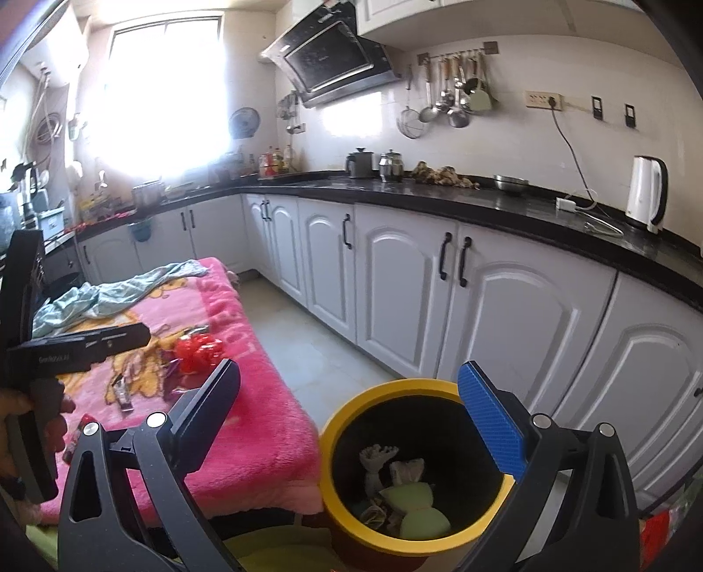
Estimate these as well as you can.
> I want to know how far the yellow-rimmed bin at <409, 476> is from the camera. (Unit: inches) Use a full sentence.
The camera is separated from the yellow-rimmed bin at <409, 476> by 15.7 inches.
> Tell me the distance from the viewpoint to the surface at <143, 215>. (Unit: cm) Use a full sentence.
The distance from the camera to the surface at <143, 215> is 134.8 centimetres.
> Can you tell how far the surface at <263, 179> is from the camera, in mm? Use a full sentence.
The camera sees the surface at <263, 179> at a depth of 1513 millimetres.
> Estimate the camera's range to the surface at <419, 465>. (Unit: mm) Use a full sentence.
In this image, the depth of the surface at <419, 465> is roughly 415 millimetres.
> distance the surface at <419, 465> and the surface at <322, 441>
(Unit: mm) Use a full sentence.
Taking depth into account, the surface at <419, 465> and the surface at <322, 441> are 237 millimetres apart.
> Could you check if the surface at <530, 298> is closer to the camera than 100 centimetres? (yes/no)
Yes.
